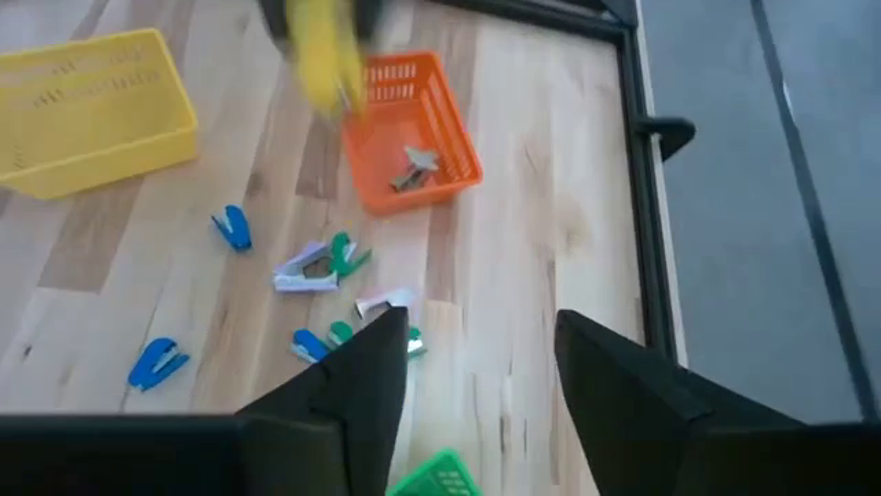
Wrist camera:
Q1. Give the along-axis distance from the fingertip plane to the blue staple remover near (x=160, y=360). Give it in cm.
A1. ~19.1 cm.

Q2. Sideways adjustment for the blue staple remover near (x=160, y=360)? Give it in cm.
A2. 22.5 cm to the left.

Q3. From the wrist camera's point of view, how high or low is the blue staple remover near (x=160, y=360) relative to the gripper's aim? Give it in cm.
A3. 14.2 cm down.

